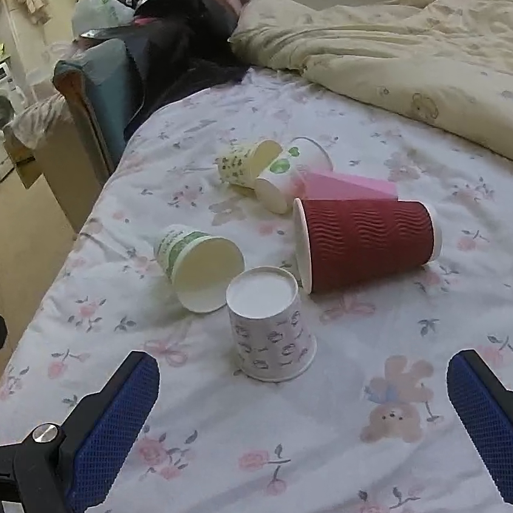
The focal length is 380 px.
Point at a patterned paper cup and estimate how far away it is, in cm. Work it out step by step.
Position in the image: (197, 261)
Endpoints: (177, 295), (211, 234)
Apparent size = √((211 - 177)² + (295 - 234)²) = 70 px
True size ≈ 6.2 cm
Distance = focal length × true size / apparent size = 380 × 6.2 / 70 = 33.7 cm
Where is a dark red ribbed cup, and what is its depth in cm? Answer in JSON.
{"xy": [349, 243], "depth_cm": 31.1}
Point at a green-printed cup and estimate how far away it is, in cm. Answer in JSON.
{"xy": [241, 163], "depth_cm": 45.6}
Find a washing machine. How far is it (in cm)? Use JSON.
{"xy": [2, 95], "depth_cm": 196.6}
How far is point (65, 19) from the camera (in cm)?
238.8
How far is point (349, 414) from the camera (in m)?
0.25
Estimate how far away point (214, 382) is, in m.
0.29
